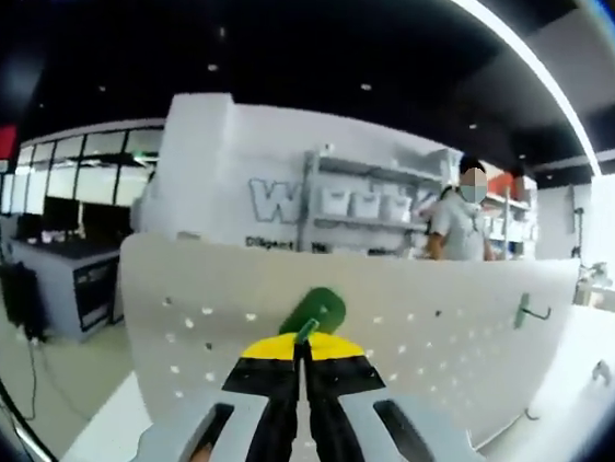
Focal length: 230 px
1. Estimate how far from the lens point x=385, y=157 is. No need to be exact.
2.8 metres.
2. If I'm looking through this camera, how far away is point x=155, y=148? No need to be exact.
2.7 metres.
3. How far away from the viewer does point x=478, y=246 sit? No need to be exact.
1.4 metres.
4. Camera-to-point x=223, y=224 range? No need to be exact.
2.5 metres.
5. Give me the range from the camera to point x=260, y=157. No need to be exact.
2.5 metres.
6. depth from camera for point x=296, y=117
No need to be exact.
2.6 metres.
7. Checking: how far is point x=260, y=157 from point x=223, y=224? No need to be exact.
0.9 metres.
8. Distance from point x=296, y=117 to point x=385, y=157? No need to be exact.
1.2 metres.
